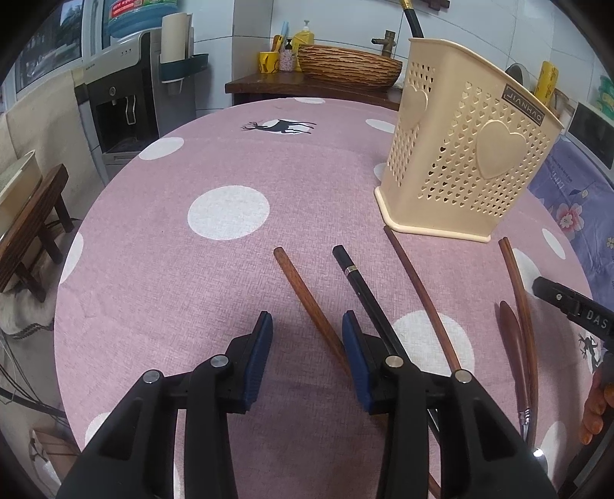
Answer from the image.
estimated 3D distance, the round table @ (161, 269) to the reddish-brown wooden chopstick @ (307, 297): 10.3 cm.
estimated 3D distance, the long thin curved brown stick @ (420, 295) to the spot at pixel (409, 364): 8.7 cm.
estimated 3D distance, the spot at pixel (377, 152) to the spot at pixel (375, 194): 10.8 cm.
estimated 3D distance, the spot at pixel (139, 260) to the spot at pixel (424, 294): 20.8 cm.
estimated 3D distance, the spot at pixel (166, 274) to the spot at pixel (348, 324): 12.3 cm.
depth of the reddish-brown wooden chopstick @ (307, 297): 14.1 cm.
